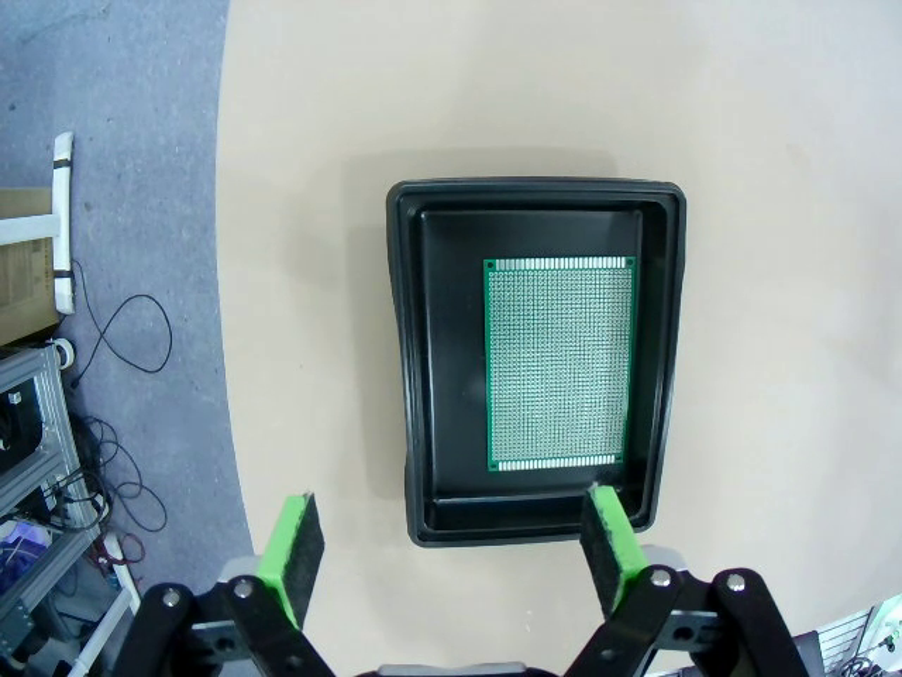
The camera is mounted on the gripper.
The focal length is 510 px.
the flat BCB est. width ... 8cm
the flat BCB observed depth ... 26cm
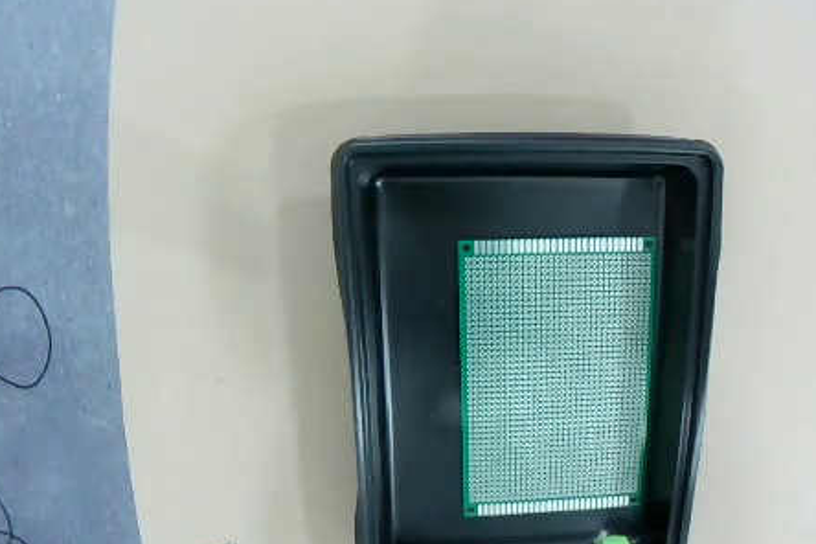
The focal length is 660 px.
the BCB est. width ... 8cm
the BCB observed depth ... 26cm
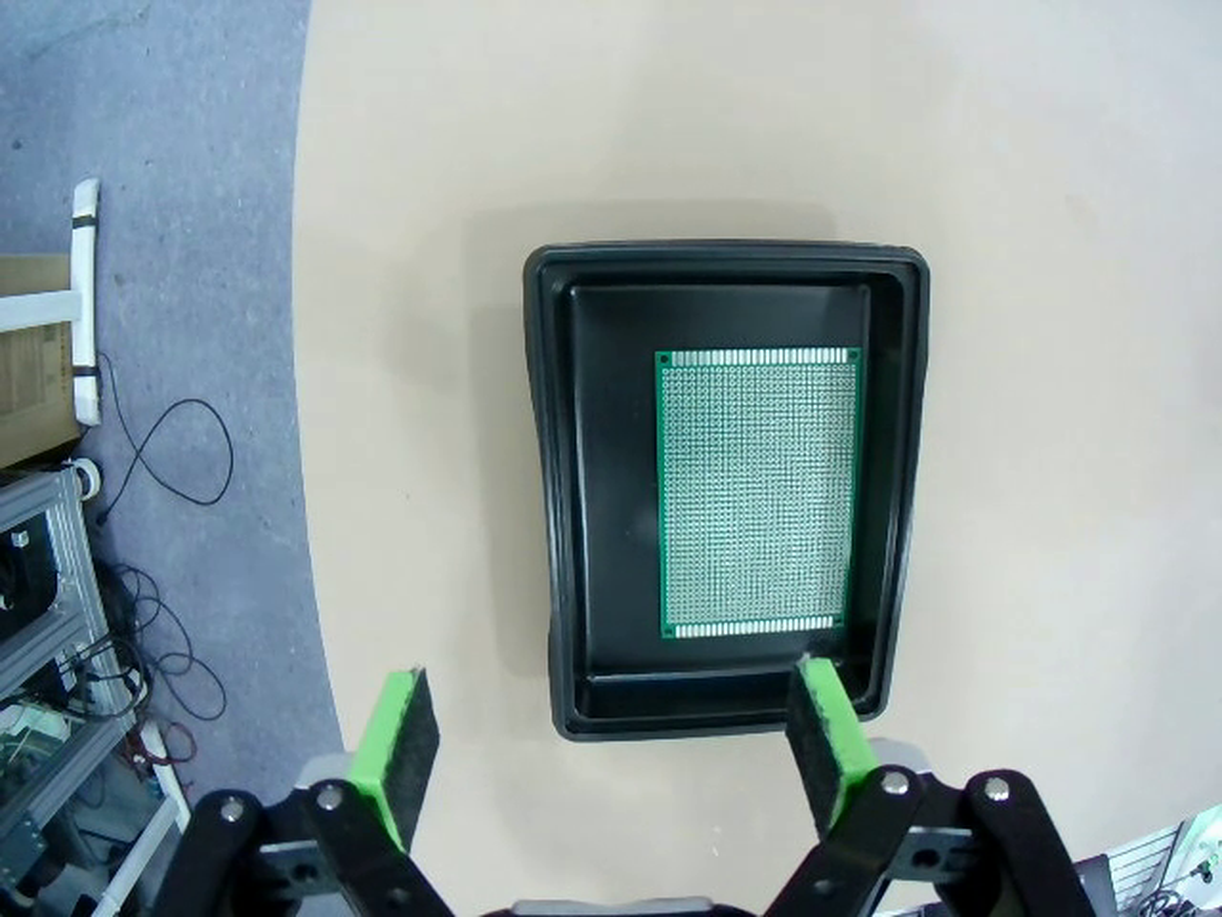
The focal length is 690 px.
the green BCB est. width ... 8cm
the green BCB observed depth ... 26cm
